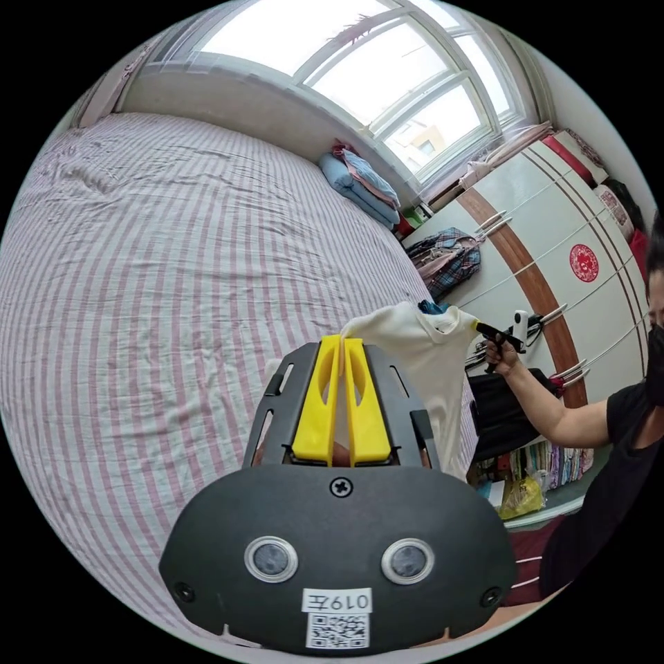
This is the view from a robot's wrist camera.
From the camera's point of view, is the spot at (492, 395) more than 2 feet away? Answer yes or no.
Yes
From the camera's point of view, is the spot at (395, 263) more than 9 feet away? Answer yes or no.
No
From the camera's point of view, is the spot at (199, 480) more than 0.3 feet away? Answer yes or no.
Yes
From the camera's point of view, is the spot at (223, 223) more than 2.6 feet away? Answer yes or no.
No
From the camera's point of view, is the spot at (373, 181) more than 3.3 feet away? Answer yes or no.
Yes
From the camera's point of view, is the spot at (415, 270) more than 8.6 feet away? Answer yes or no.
No
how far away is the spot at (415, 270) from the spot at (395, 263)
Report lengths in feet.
1.1
